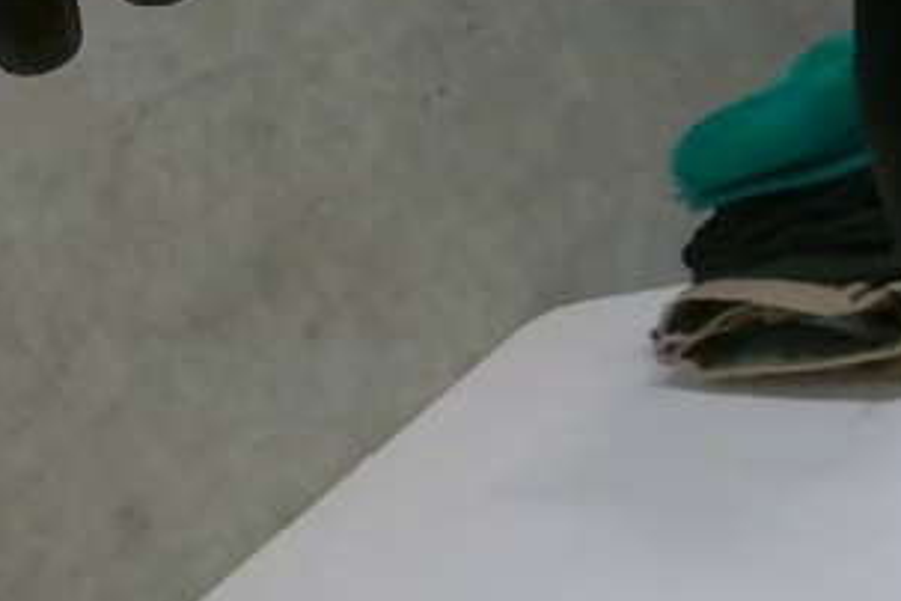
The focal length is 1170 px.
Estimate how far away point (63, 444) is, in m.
0.725
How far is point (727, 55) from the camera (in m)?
1.276
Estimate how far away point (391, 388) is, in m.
0.911
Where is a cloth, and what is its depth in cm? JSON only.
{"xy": [732, 325], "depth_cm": 67.7}
